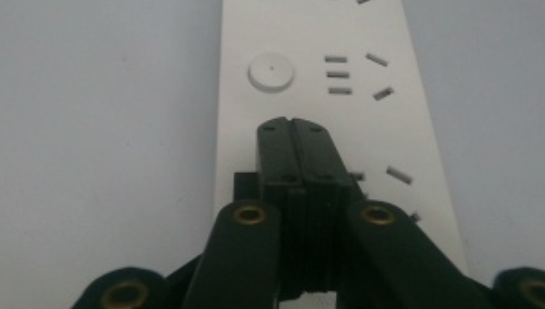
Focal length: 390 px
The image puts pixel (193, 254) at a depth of 130 millimeters.
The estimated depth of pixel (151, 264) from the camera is 126 millimeters.
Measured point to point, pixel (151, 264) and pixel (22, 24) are 121 millimeters apart.
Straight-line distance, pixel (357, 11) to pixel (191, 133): 76 millimeters.
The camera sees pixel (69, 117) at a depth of 144 millimeters.
